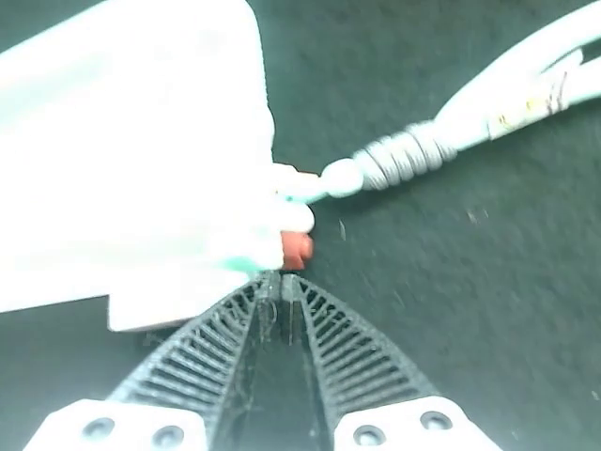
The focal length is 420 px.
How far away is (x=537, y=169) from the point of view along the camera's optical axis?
0.535 ft

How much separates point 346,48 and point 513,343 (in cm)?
15.0

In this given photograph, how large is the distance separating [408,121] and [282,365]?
0.114 metres

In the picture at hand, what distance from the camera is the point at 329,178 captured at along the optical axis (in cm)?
16.9

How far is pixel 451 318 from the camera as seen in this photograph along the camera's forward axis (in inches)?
6.04

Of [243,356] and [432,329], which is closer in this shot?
[243,356]

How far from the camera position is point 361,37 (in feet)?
0.676

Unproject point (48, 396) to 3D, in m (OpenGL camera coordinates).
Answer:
(-0.116, -0.075, -0.187)

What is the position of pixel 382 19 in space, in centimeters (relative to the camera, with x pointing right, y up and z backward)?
(3.4, 10.0, -20.6)

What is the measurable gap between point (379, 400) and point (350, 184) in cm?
9.7

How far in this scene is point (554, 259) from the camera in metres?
0.151

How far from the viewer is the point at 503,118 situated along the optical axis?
16.1 centimetres

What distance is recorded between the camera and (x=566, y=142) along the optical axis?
16.3cm

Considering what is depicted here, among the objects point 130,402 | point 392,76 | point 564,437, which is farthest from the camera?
point 392,76

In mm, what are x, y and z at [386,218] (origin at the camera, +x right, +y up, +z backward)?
(30, 3, -173)

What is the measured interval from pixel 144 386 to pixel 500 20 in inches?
7.85

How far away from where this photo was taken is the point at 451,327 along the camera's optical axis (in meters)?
0.153

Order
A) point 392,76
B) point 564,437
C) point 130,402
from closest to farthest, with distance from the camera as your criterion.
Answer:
point 130,402, point 564,437, point 392,76

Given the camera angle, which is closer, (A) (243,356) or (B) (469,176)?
(A) (243,356)

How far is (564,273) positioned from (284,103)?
0.139 meters

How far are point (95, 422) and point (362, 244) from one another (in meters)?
0.117

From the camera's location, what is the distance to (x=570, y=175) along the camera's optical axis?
159mm

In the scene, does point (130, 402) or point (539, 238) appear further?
point (539, 238)
